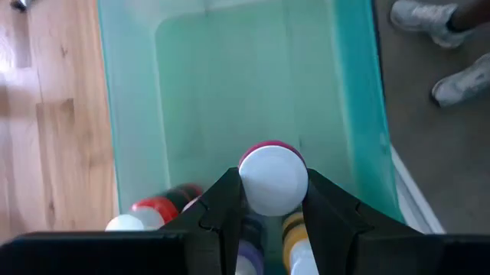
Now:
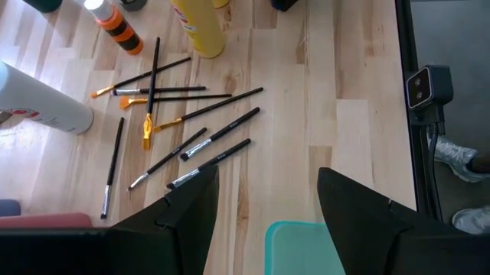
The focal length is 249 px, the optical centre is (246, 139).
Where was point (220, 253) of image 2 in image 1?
[92, 70]
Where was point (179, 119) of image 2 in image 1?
out of view
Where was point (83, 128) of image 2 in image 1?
out of view
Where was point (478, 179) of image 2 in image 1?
[461, 40]
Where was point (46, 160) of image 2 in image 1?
out of view
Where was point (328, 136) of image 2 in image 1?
out of view
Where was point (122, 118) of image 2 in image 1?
out of view
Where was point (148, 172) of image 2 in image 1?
out of view
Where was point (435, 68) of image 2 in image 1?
out of view
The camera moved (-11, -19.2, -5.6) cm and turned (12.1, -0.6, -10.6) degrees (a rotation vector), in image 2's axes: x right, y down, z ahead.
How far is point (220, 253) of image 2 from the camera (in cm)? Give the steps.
In image 1: (92, 70)
Lens distortion: small
With the camera's turn undone = (92, 70) rotated by (-12.1, 0.6, 10.6) degrees = (112, 99)
Parallax in y = 99 - 253 = -154 px
Pixels from centre = 99 - 139 = -40 px
Depth = (focal length * move down - pixels from centre * move ahead) / parallax = (249 * (-19.2) - (-40) * (-5.6)) / (-154) = (-4780.8 - 224) / (-154) = -5004.8 / (-154) = 32.5 cm
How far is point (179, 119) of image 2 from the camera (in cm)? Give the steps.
In image 1: out of view, so can't triangulate
Depth by eye ~ 37.0 cm
